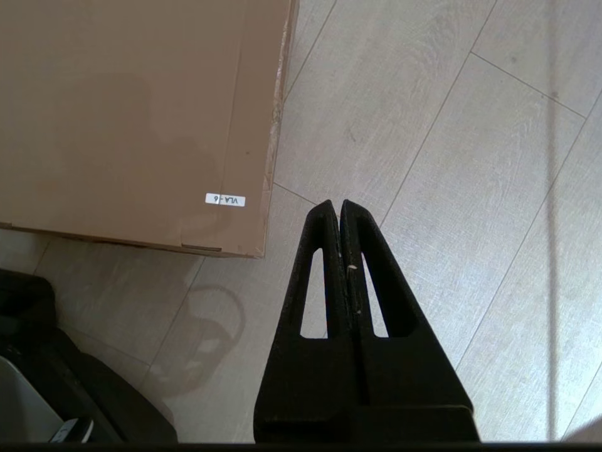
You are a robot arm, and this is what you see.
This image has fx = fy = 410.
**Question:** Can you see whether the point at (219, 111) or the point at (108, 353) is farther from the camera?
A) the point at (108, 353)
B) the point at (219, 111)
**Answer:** A

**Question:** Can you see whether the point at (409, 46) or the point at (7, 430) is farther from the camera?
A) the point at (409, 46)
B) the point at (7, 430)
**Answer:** A

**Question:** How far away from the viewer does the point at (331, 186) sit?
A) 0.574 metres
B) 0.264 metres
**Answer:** A

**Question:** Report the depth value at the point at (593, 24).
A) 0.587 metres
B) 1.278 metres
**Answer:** A

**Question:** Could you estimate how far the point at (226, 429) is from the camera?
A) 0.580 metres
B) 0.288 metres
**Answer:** A

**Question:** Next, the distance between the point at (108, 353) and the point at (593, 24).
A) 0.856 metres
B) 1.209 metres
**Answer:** A

